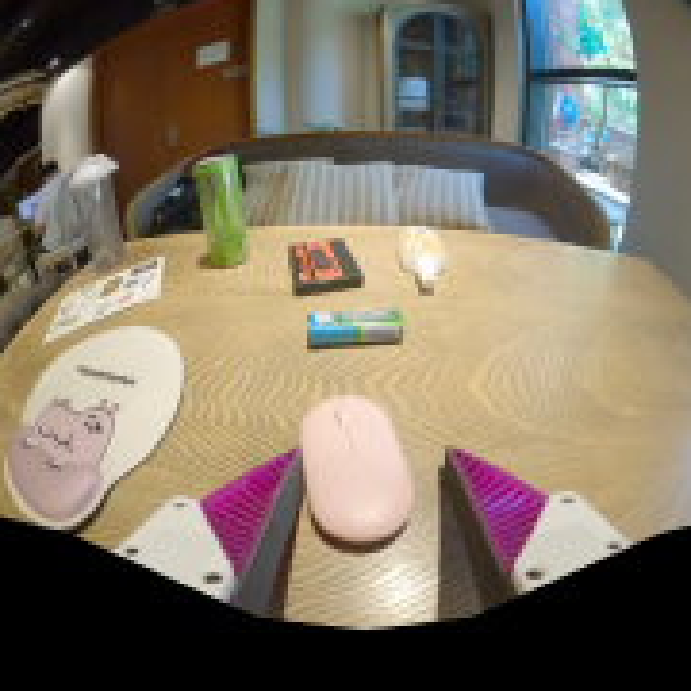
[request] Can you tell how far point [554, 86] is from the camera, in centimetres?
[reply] 124.8 cm
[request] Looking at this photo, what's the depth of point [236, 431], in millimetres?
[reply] 229 mm
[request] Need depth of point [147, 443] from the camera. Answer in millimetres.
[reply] 215 mm
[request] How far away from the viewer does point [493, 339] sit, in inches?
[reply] 11.5 in
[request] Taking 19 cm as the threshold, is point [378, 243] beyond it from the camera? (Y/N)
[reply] Y
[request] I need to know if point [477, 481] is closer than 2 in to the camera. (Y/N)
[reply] N
